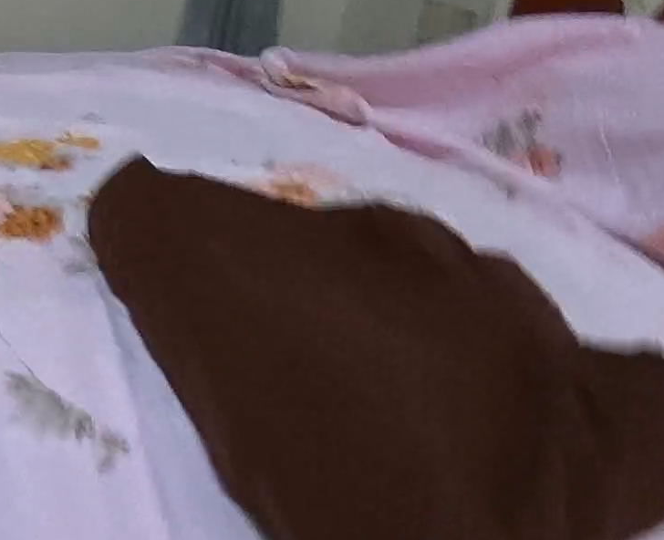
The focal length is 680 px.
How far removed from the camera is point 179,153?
54.1cm

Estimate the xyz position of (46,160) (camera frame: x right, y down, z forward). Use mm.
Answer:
(-209, -89, 476)

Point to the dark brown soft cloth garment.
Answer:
(377, 376)

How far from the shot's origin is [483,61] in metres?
0.784

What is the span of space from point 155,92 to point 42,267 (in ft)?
1.551

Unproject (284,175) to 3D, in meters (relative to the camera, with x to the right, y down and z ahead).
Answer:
(-0.037, -0.076, 0.538)

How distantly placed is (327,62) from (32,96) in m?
0.430

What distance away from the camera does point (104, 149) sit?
0.524m

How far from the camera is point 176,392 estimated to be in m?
0.246

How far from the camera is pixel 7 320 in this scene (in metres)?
0.269

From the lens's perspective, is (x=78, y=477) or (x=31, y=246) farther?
(x=31, y=246)

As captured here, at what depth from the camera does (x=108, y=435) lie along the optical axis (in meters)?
0.221

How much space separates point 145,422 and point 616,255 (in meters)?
0.479

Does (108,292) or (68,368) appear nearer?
(68,368)

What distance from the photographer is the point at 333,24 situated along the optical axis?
1.985 meters

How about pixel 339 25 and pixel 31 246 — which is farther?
pixel 339 25

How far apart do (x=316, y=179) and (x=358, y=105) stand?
0.875 feet

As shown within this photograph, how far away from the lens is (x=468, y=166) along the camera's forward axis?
0.716m
